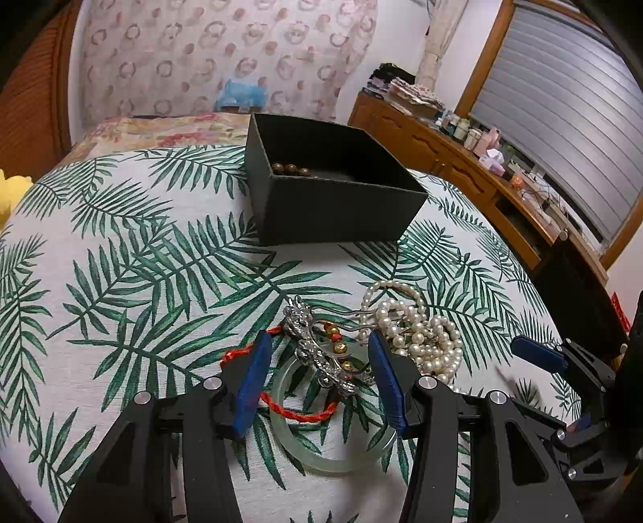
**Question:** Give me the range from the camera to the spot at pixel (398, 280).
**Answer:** 0.190 m.

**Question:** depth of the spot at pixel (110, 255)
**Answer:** 0.124 m.

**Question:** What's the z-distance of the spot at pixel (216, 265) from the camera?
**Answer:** 0.149 m.

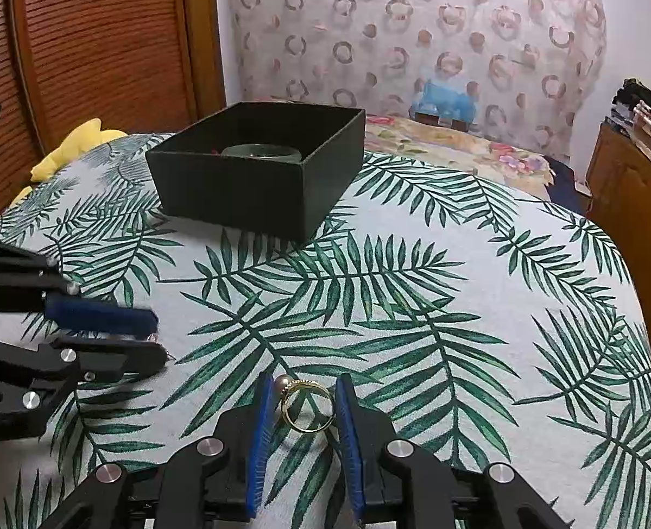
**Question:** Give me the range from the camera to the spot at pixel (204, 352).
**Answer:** 0.152 m.

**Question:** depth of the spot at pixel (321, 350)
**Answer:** 0.154 m.

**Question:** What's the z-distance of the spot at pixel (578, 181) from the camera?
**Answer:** 1.627 m.

